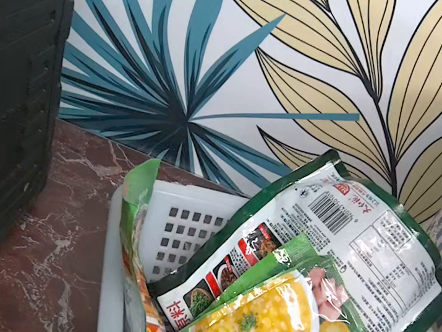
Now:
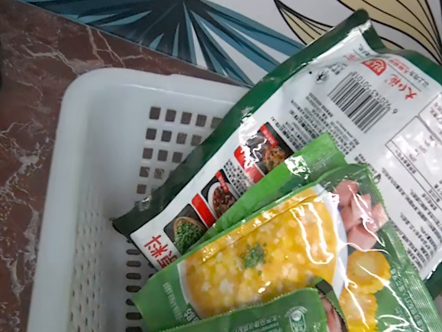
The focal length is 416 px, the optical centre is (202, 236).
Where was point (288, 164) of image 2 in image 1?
[275, 254]
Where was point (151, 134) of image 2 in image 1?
[168, 227]
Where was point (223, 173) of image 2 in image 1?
[229, 258]
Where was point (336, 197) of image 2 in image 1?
[309, 280]
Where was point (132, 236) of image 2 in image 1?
[159, 300]
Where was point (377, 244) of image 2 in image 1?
[340, 316]
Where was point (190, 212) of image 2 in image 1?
[203, 285]
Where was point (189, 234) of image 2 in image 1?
[201, 302]
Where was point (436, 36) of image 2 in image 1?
[384, 163]
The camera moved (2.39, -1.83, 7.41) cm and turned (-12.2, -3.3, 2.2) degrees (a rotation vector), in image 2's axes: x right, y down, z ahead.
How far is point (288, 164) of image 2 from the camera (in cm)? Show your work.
Same point in image 1: (275, 254)
Lens distortion: small, but non-square pixels can throw off triangulation
Estimated depth ≈ 25.4 cm
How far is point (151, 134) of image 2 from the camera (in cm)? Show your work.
Same point in image 1: (168, 227)
Lens distortion: small, but non-square pixels can throw off triangulation
Estimated depth ≈ 27.5 cm
